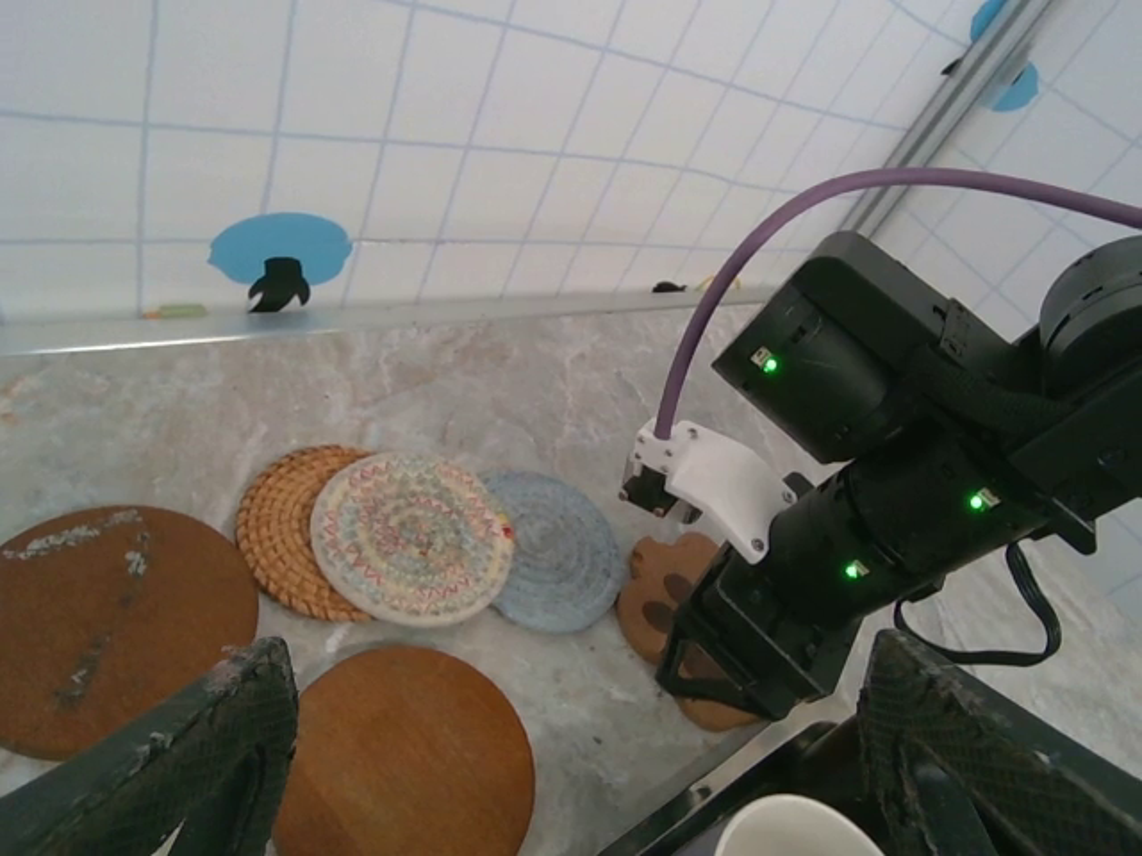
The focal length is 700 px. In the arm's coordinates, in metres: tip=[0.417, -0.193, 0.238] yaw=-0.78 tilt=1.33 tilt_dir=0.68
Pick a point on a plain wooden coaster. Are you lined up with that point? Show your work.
Plain wooden coaster: at (404, 749)
Spot straight below the gripper: below the picture
Error right in the picture ~ 0.013 m
Error up in the picture ~ 0.076 m
Picture right, in the arm's axes = (cos(yaw), sin(yaw)) = (cos(-0.78), sin(-0.78)) = (0.711, -0.703)
Picture up, in the arm's axes = (-sin(yaw), cos(yaw)) = (0.703, 0.711)
Move = error right * picture right + error up * picture up = 0.013 * (0.711, -0.703) + 0.076 * (0.703, 0.711) = (0.063, 0.045) m
Goal = tip + move = (0.417, -0.193) + (0.063, 0.045) = (0.480, -0.148) m
Distance to move = sqrt(0.063**2 + 0.045**2) = 0.077 m
Lined up (within 0.02 m)? 0.077 >= 0.02, so no
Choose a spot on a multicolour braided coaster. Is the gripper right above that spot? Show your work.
Multicolour braided coaster: at (409, 535)
Spot straight below the gripper: below the picture
Error right in the picture ~ -0.003 m
Error up in the picture ~ 0.182 m
Picture right, in the arm's axes = (cos(yaw), sin(yaw)) = (cos(-0.78), sin(-0.78)) = (0.711, -0.703)
Picture up, in the arm's axes = (-sin(yaw), cos(yaw)) = (0.703, 0.711)
Move = error right * picture right + error up * picture up = -0.003 * (0.711, -0.703) + 0.182 * (0.703, 0.711) = (0.126, 0.132) m
Goal = tip + move = (0.417, -0.193) + (0.126, 0.132) = (0.543, -0.061) m
Distance to move = sqrt(0.126**2 + 0.132**2) = 0.182 m
Lined up (within 0.02 m)? 0.182 >= 0.02, so no
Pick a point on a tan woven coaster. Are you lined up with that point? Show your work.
Tan woven coaster: at (277, 526)
Spot straight below the gripper: below the picture
Error right in the picture ~ -0.068 m
Error up in the picture ~ 0.174 m
Picture right, in the arm's axes = (cos(yaw), sin(yaw)) = (cos(-0.78), sin(-0.78)) = (0.711, -0.703)
Picture up, in the arm's axes = (-sin(yaw), cos(yaw)) = (0.703, 0.711)
Move = error right * picture right + error up * picture up = -0.068 * (0.711, -0.703) + 0.174 * (0.703, 0.711) = (0.074, 0.172) m
Goal = tip + move = (0.417, -0.193) + (0.074, 0.172) = (0.491, -0.021) m
Distance to move = sqrt(0.074**2 + 0.172**2) = 0.187 m
Lined up (within 0.02 m)? 0.187 >= 0.02, so no
